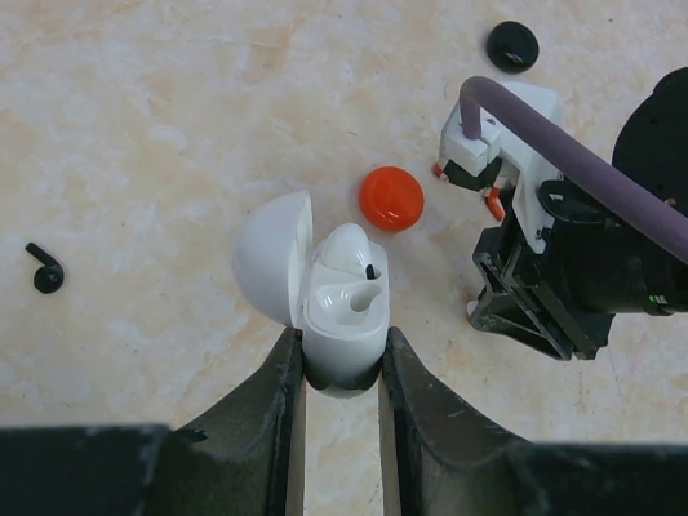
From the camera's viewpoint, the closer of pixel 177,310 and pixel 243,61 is pixel 177,310.
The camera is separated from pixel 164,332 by 12.0 inches.
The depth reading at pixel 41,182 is 12.2 inches.
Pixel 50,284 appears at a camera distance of 11.4 inches.
